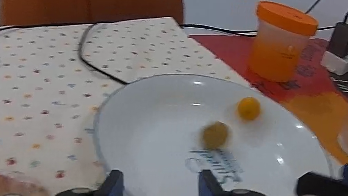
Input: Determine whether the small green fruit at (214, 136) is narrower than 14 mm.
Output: No
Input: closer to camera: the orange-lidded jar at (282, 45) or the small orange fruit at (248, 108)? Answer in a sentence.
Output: Comparing the orange-lidded jar at (282, 45) with the small orange fruit at (248, 108), the nearer to the camera is the small orange fruit.
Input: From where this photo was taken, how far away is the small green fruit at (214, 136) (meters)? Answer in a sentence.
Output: The z-distance from the camera to the small green fruit at (214, 136) is 0.288 m.
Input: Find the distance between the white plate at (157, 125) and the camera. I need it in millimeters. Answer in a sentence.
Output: The range from the camera to the white plate at (157, 125) is 304 mm.
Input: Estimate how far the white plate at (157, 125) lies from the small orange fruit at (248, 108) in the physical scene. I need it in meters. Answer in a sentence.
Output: The actual distance between the small orange fruit at (248, 108) and the white plate at (157, 125) is close to 0.098 m.
